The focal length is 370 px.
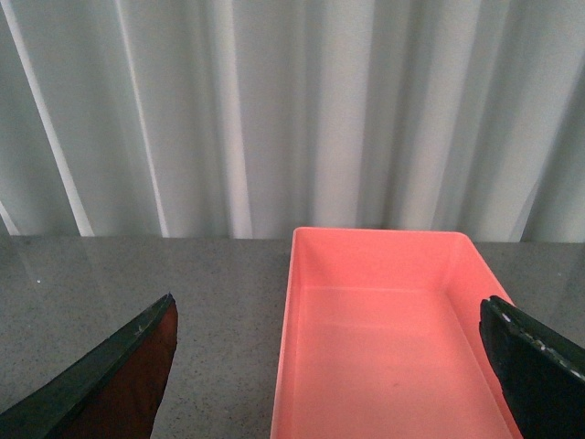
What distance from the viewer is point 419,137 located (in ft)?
1.922

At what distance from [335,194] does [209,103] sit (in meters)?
0.261

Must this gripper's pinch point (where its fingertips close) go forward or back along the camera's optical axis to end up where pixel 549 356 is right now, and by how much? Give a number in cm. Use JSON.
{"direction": "back", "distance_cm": 2.6}

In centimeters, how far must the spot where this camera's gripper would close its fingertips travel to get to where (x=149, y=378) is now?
4.6

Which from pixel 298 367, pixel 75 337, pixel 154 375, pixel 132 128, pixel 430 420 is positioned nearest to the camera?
pixel 154 375

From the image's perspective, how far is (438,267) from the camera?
53.2 centimetres

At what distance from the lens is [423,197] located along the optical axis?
633 millimetres

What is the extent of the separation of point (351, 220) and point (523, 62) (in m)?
0.358

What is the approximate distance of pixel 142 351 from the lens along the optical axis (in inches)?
3.19

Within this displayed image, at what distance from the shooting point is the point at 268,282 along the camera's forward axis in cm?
57.3

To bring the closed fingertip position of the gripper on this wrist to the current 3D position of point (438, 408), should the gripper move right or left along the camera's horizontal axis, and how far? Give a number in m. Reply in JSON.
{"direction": "right", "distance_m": 0.147}

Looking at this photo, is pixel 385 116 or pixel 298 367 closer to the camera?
pixel 298 367

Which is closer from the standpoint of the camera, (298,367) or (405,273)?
(298,367)

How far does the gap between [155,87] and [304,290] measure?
1.272 feet

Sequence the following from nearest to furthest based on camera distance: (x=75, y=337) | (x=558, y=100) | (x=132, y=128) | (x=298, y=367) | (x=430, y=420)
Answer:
(x=430, y=420) < (x=298, y=367) < (x=75, y=337) < (x=558, y=100) < (x=132, y=128)

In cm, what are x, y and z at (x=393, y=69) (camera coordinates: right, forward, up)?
(15.5, 55.6, 23.8)

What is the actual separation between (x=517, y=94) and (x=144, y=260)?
66.1cm

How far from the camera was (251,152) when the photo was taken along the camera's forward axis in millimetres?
610

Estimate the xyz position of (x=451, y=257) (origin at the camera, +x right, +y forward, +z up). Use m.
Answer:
(0.227, 0.520, -0.048)

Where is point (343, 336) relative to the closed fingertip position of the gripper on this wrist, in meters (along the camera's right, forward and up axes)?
(0.058, 0.370, -0.123)

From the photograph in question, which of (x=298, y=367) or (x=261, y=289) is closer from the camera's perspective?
(x=298, y=367)

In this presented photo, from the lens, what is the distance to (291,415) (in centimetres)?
37.2

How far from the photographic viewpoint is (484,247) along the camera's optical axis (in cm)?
65.5

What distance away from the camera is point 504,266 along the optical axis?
604 millimetres

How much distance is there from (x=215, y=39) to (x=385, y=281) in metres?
0.439

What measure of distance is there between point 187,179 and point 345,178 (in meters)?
0.284

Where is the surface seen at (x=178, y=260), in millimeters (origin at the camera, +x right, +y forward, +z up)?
(-197, 629, -63)
